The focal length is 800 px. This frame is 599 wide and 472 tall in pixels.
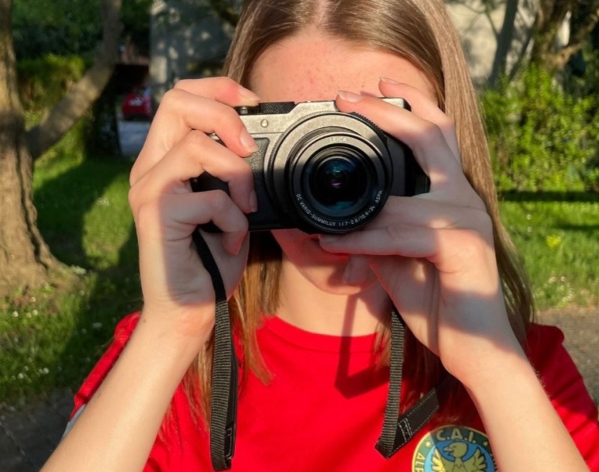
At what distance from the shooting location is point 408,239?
1583 mm

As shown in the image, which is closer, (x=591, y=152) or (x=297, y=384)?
(x=297, y=384)

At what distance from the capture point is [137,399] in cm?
152

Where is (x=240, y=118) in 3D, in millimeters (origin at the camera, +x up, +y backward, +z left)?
(242, -1654, 122)

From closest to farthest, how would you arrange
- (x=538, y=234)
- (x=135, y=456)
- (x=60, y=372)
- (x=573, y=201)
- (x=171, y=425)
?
(x=135, y=456) → (x=171, y=425) → (x=60, y=372) → (x=538, y=234) → (x=573, y=201)

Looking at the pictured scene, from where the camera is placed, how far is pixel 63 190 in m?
10.9

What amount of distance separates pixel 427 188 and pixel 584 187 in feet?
33.0

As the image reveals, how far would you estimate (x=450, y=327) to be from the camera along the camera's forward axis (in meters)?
1.59

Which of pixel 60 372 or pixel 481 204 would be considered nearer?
pixel 481 204

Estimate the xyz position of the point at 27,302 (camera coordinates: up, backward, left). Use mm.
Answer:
(-502, -6000, 2048)

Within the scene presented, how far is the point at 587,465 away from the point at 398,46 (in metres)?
0.97

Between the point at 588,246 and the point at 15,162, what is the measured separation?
17.9 feet

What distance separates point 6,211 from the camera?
621 cm

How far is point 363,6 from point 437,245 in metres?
0.63

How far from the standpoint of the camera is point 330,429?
1.69 m

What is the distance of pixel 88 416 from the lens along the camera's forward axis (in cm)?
151

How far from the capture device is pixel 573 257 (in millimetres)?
7726

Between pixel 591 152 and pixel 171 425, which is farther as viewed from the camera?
pixel 591 152

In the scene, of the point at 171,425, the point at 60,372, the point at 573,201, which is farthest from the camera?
the point at 573,201

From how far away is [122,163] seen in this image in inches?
550

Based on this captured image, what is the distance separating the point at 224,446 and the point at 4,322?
4.40 m

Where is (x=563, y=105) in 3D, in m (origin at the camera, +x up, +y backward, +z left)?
(1.71, -10.57, -3.45)

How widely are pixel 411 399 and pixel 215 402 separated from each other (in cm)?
45
